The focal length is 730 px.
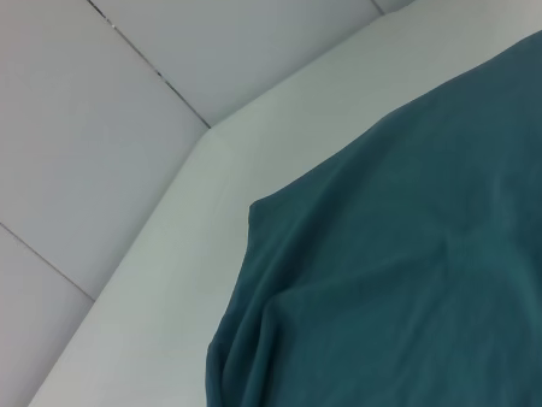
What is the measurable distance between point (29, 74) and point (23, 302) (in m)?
0.337

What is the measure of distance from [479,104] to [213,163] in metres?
0.550

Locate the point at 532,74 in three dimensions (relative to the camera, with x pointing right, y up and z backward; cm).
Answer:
(20.5, 10.1, -57.8)

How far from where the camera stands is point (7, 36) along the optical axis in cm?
107.0

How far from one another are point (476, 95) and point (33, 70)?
70.3cm

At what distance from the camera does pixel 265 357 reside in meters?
0.545

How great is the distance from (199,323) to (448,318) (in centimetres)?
32.7

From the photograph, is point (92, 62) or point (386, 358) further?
point (92, 62)

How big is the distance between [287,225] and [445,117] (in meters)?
0.172

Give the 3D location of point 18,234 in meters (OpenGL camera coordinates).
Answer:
(-0.342, -0.042, -0.999)

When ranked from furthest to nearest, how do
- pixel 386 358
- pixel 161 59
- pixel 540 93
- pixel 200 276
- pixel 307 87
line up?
pixel 161 59, pixel 307 87, pixel 200 276, pixel 540 93, pixel 386 358

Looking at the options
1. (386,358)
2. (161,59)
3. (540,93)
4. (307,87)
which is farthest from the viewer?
(161,59)

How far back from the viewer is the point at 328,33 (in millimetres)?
1052

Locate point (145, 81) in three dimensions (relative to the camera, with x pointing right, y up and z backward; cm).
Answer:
(-20.7, 20.0, -121.8)

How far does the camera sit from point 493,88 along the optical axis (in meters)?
0.608

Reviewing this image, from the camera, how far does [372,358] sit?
0.463 m

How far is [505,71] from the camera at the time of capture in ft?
2.015

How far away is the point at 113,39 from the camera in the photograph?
1.194 metres

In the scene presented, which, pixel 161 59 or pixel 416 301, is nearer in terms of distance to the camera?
pixel 416 301

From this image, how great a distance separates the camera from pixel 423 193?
22.42 inches

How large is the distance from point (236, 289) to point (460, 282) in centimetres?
26.4

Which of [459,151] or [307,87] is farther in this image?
[307,87]

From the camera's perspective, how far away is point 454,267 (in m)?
0.469
